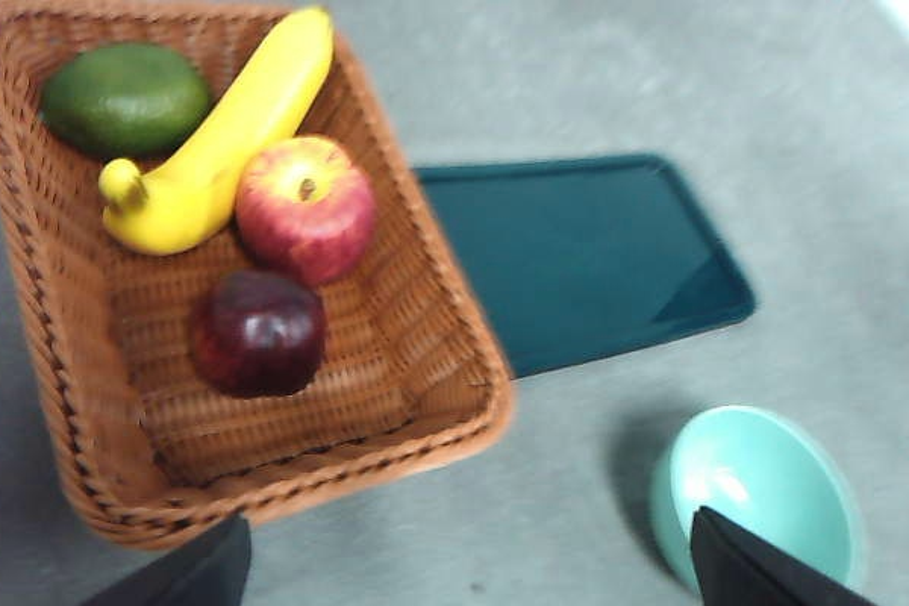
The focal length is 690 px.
The approach depth from the fingertips to the banana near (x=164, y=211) is about 21.2cm.
Relative to where the jaws point in the wrist view, the banana is 2.6cm up.
In the wrist view, the vertical jog that puts the tool tip in line with the red apple near (x=305, y=200) is 2.8cm up.
Relative to the gripper, the green fruit is on the left.
To grasp the wicker basket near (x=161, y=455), the jaws have to slide left.
Relative to my fingers, the red apple near (x=305, y=200) is on my left.
The green fruit has a depth from the camera of 34.6cm.
Measured left/right from the fingertips, the banana sits 14.1cm to the left.
